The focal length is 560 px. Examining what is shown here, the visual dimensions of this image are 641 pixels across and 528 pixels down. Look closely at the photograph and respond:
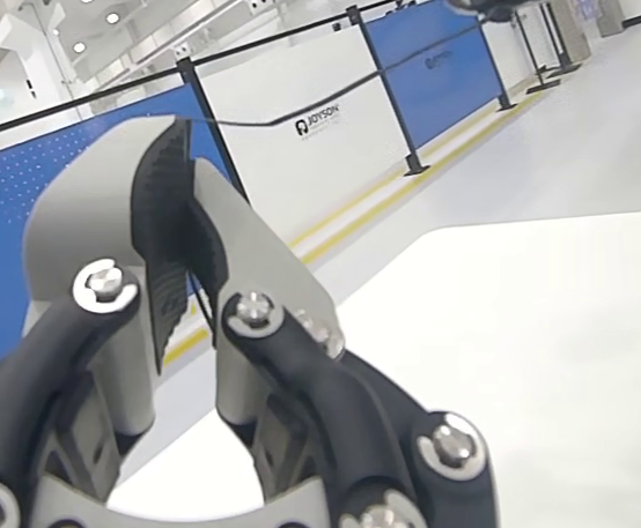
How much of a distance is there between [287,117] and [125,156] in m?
2.947

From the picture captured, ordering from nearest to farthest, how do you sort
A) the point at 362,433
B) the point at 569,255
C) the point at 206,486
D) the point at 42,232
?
the point at 362,433
the point at 42,232
the point at 206,486
the point at 569,255

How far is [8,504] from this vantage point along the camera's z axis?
65 millimetres

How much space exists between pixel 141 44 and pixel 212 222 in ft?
24.593

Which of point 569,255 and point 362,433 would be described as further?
point 569,255

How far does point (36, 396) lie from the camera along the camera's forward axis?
7.9 cm

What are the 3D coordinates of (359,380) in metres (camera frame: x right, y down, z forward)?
(0.006, 0.018, 0.094)

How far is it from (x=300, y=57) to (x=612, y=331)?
2871 mm

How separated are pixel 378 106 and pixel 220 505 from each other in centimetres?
341.9

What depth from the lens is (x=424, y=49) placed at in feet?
12.843

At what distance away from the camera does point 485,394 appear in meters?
0.484

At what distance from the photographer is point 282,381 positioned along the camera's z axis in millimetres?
92

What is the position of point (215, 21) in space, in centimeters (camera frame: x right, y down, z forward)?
(-123.3, -307.1, 664.5)

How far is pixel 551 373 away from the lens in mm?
478

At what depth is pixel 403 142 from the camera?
3.841 metres

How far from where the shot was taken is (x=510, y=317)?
56.8 cm

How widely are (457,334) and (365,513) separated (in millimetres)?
515

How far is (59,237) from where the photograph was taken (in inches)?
4.22

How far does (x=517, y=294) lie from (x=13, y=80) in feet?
23.393

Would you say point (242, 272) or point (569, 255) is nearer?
point (242, 272)

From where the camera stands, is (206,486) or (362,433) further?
(206,486)

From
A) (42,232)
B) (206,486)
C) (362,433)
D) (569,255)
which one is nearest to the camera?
(362,433)

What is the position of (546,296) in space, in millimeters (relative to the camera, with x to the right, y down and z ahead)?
(200, 26, 576)
